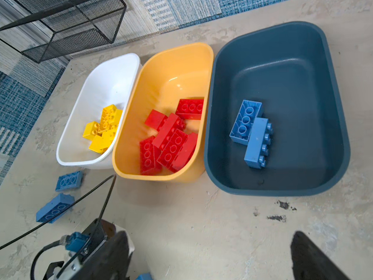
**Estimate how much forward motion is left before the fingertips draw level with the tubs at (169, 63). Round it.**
37 cm.

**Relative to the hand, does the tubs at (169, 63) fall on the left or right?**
Left.

